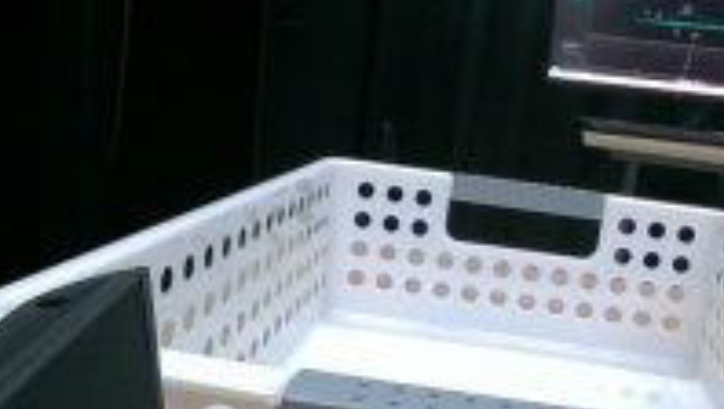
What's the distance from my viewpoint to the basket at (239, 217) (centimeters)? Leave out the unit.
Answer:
28.9
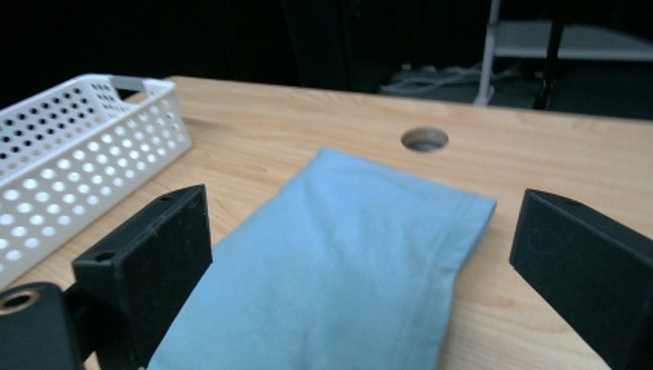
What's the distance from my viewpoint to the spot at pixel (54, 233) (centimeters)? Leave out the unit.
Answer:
31.5
